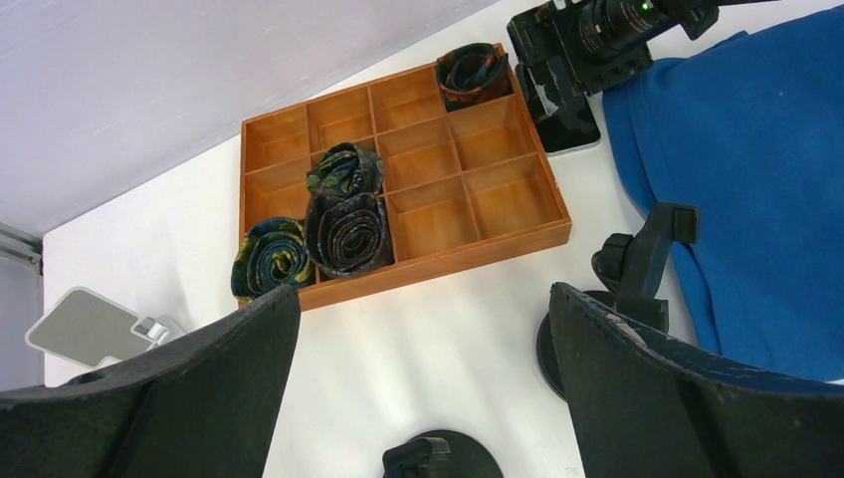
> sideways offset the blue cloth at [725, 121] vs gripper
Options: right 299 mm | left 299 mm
right 299 mm
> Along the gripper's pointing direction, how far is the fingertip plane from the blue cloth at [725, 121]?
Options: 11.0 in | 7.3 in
11.0 in
